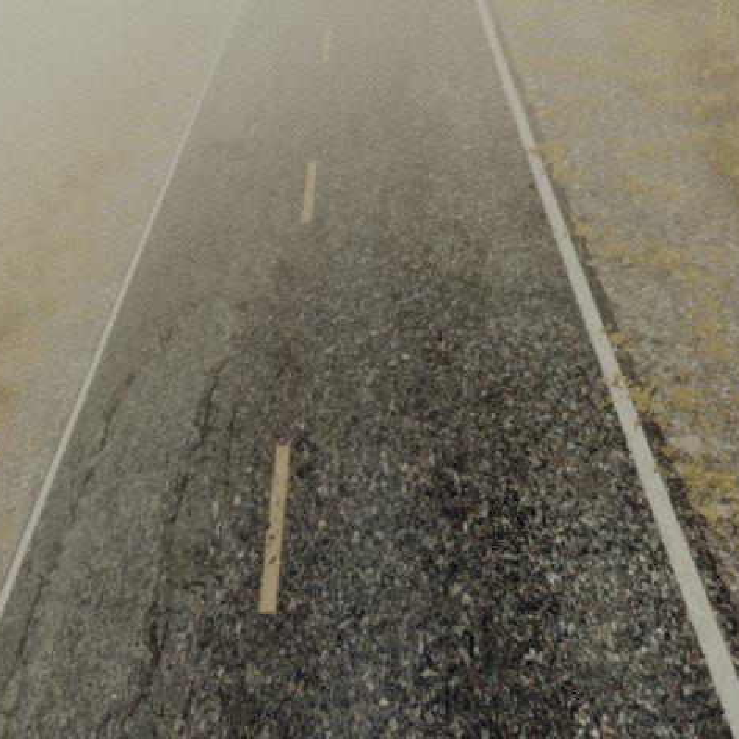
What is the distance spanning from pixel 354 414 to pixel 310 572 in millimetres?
1769

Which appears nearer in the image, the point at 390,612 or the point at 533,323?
the point at 390,612

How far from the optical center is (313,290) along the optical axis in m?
7.22

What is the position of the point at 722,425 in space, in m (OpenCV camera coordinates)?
(3.31, 0.51, 5.06)

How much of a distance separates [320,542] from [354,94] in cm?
903

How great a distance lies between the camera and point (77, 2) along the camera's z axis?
26049 mm

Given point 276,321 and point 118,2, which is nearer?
point 276,321

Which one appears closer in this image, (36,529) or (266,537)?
(266,537)

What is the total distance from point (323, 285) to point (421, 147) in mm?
3277

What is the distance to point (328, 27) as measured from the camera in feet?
41.5

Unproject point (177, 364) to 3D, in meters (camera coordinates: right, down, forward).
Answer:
(-2.85, -0.09, 7.19)

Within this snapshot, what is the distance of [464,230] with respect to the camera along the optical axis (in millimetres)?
7139

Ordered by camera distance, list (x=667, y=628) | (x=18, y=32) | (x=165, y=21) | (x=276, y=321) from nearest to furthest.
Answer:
(x=667, y=628)
(x=276, y=321)
(x=165, y=21)
(x=18, y=32)

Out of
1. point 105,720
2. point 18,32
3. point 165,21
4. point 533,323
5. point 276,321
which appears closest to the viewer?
point 105,720

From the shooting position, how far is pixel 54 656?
5.23 meters

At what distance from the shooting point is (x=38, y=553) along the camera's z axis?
19.9 ft

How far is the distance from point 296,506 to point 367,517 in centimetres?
80

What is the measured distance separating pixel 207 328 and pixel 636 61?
8197 millimetres

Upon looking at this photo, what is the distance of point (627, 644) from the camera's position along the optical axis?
4.15m

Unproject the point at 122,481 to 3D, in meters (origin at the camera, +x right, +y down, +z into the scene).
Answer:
(-3.19, 1.44, 6.28)

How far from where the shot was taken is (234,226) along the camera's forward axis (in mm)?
8762

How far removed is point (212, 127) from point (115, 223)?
3.27 meters

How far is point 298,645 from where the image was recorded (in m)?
4.63
